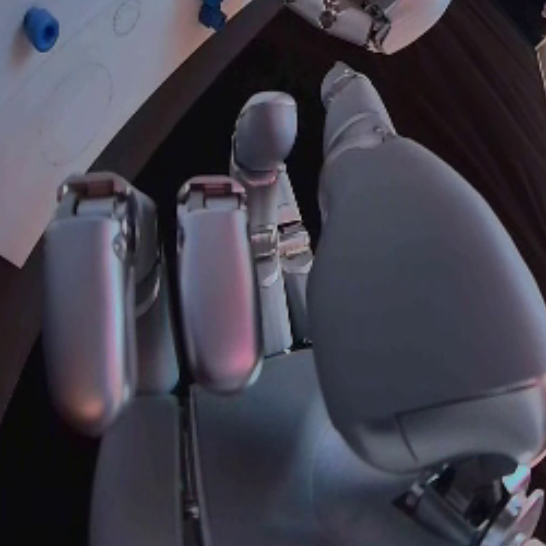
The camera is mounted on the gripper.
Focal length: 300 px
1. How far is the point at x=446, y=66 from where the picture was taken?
102.8 cm
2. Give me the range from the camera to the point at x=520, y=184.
111.6 cm
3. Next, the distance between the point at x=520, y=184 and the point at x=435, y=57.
71.7 cm
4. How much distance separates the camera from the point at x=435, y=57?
100.3 cm
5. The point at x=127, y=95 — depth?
21.0 cm
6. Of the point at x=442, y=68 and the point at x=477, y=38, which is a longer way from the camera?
the point at x=477, y=38
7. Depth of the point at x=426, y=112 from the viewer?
90.3 cm
